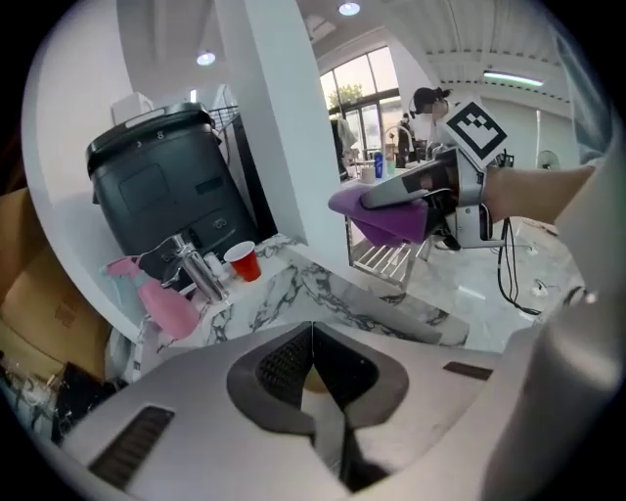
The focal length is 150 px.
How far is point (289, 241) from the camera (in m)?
0.373
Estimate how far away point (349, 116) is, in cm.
420.8
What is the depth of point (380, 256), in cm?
111.3
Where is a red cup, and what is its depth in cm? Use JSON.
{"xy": [242, 256], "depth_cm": 29.1}
